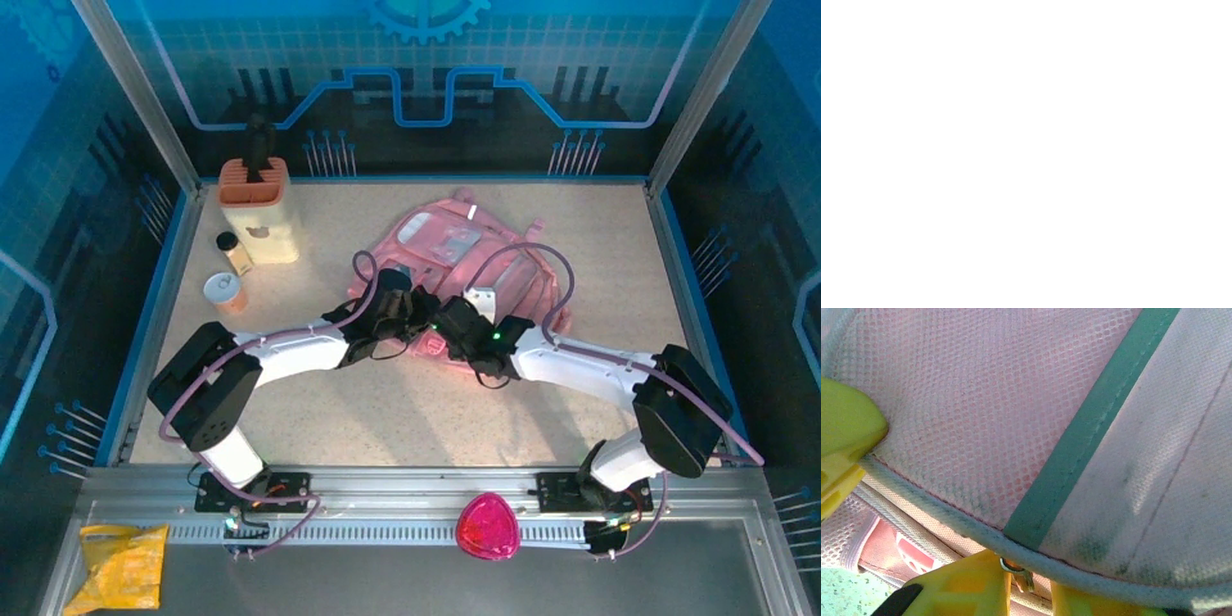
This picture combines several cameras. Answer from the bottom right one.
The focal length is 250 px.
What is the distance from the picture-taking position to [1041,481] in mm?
74

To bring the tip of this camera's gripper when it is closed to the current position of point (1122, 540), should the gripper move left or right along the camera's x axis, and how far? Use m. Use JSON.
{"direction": "right", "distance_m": 0.026}

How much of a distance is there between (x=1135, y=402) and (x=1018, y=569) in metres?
0.063

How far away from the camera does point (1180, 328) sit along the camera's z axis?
85 mm

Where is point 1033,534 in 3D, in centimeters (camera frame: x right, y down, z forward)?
(0.2, 2.0, 7.2)

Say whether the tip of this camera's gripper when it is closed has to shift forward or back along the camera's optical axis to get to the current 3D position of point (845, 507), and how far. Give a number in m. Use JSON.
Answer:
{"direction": "forward", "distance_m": 0.023}

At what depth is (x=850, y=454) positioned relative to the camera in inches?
2.68

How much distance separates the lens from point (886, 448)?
7.7 cm

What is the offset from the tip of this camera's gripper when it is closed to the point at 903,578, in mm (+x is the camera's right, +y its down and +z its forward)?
(-72, 30, 48)

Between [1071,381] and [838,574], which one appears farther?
[838,574]

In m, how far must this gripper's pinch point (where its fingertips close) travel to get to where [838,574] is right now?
0.170

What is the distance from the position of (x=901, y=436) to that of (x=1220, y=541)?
10.0 cm

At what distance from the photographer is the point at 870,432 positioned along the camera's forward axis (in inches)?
2.85

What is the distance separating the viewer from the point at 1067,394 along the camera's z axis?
0.083m

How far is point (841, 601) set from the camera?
17.7 centimetres

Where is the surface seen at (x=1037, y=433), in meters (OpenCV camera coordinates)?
(0.003, -0.010, 0.080)

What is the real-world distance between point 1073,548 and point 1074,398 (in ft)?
0.155

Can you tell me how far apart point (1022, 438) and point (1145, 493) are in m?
0.042

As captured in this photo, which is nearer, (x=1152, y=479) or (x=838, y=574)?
(x=1152, y=479)

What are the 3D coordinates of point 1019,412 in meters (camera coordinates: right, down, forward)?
(-0.003, -0.017, 0.082)

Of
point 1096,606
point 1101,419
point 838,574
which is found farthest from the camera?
point 838,574

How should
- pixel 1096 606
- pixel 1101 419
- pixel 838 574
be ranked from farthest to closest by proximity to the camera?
1. pixel 838 574
2. pixel 1101 419
3. pixel 1096 606

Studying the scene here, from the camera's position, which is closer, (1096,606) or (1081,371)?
(1096,606)

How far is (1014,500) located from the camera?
7.5 cm

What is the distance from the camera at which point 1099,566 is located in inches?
2.77

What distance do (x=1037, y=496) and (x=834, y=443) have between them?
5.3 cm
